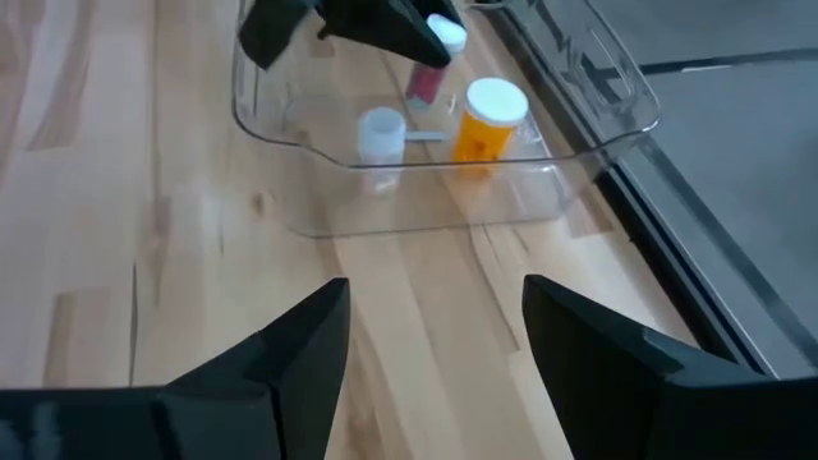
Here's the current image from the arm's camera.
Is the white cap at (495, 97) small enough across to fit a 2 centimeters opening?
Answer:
no
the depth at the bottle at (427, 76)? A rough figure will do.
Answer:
28 centimeters
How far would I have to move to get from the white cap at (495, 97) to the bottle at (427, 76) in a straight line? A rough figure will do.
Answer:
5 centimeters
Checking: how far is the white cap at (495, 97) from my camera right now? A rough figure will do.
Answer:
30 centimeters
